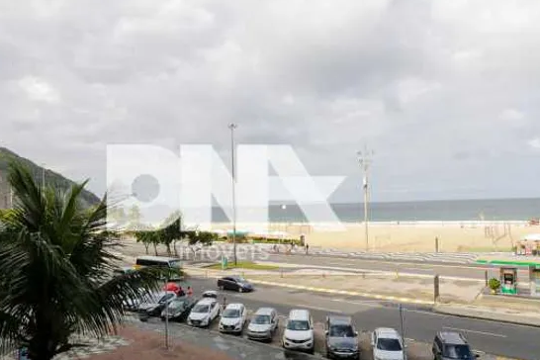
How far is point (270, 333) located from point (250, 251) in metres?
41.5

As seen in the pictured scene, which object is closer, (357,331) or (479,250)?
(357,331)

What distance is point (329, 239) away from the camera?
80395 mm

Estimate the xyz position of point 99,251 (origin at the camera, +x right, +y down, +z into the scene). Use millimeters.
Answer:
(-3569, 1521, 7889)

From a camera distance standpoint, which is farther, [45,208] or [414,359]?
[414,359]

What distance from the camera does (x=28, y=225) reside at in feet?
24.2

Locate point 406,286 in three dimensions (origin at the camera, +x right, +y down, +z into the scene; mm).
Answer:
(11728, 9455, 35790)

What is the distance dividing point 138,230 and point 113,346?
43924 mm

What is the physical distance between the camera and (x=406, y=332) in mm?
23380

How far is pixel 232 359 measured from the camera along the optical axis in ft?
60.7

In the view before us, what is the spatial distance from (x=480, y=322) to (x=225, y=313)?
1578cm

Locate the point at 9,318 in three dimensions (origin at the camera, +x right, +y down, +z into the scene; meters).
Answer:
(-4.71, 2.53, 6.58)

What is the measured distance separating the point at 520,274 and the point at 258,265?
2683cm

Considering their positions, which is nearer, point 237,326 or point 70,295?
point 70,295

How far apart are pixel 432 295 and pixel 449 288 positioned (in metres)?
3.43

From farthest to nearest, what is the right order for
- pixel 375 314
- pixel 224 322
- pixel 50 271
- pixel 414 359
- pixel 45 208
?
pixel 375 314 > pixel 224 322 > pixel 414 359 > pixel 45 208 > pixel 50 271

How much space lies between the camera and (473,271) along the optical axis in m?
43.6

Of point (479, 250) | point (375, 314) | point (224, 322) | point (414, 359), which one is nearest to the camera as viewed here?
point (414, 359)

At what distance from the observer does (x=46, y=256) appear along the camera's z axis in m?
6.25

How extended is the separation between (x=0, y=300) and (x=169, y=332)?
57.7 ft

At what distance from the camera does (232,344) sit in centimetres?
2078

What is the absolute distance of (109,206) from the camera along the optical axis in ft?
26.5

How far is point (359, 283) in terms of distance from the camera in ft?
121
